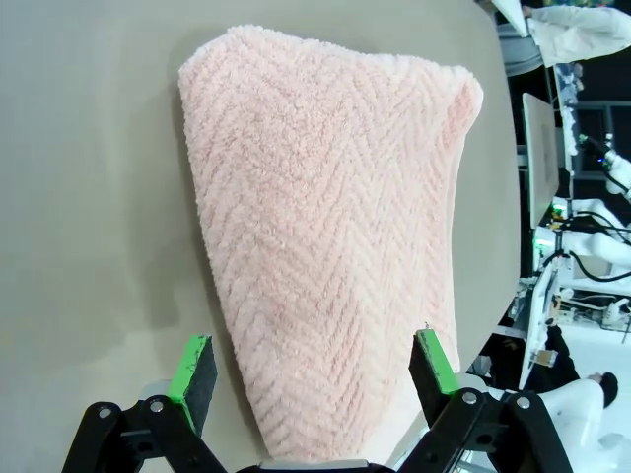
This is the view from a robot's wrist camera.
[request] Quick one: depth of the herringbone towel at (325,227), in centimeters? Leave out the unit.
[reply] 16.7
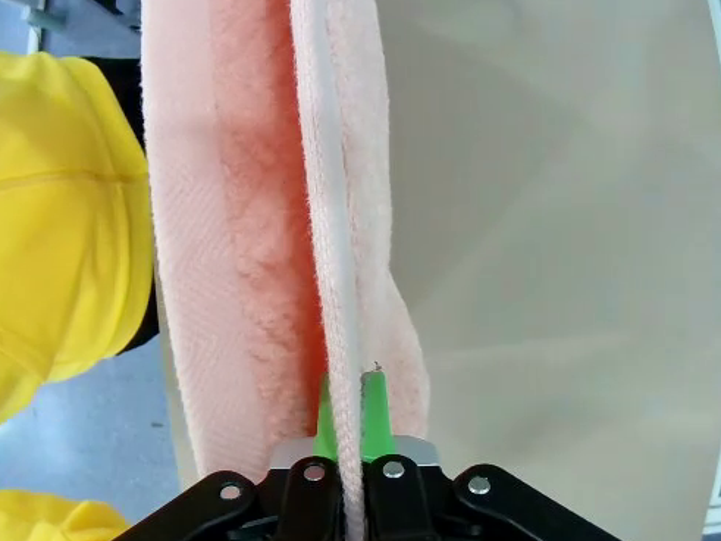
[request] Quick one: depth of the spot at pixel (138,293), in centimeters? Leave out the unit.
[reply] 62.5
